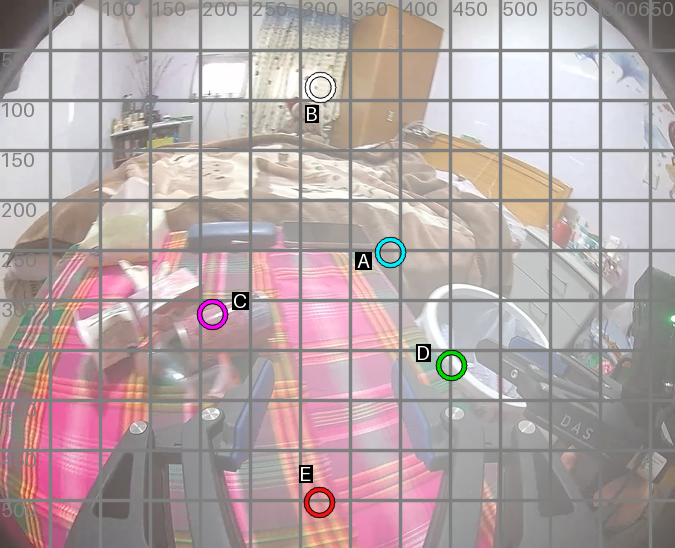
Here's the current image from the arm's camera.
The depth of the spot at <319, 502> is 143 millimeters.
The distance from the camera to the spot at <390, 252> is 683 millimeters.
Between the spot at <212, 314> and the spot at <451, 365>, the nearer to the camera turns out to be the spot at <212, 314>.
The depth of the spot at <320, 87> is 1944 millimeters.
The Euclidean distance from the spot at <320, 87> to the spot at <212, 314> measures 2708 millimeters.
